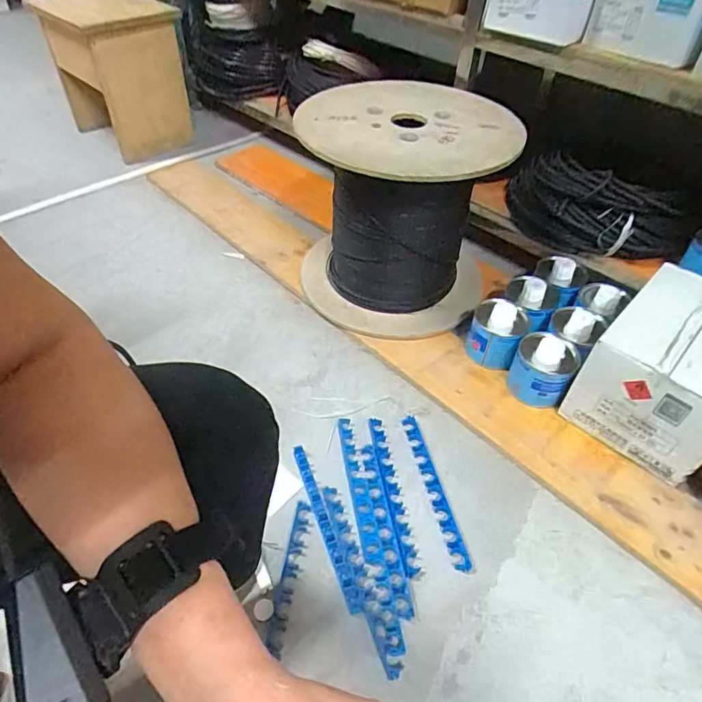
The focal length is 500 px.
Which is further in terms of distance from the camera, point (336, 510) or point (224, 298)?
point (224, 298)

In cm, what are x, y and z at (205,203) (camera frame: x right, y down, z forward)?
(-37.6, -37.9, 129.7)

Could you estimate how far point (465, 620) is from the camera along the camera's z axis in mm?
642

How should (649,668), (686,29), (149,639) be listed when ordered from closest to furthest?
1. (149,639)
2. (649,668)
3. (686,29)

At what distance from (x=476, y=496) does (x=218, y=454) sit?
1.595ft

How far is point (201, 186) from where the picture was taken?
1.369 metres

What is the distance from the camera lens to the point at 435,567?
685 millimetres

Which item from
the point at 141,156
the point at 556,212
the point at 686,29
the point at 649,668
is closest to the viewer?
the point at 649,668

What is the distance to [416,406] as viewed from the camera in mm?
870

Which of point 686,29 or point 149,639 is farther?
point 686,29

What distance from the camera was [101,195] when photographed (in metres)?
1.307

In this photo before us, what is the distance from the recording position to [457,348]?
0.947 m

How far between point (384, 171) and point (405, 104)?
20.8 cm

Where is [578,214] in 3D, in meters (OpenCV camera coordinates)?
(0.446, -0.268, 0.989)

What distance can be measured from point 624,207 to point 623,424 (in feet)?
1.390

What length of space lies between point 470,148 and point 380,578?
2.162 ft

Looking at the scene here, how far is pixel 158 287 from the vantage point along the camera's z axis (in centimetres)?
111.1

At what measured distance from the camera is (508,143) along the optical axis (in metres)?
0.821

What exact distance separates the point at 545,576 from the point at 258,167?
1225 millimetres

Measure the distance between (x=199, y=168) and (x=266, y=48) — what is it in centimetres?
39.1

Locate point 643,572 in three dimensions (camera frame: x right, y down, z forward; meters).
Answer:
(0.402, 0.304, 0.691)

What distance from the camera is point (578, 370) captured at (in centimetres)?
78.2
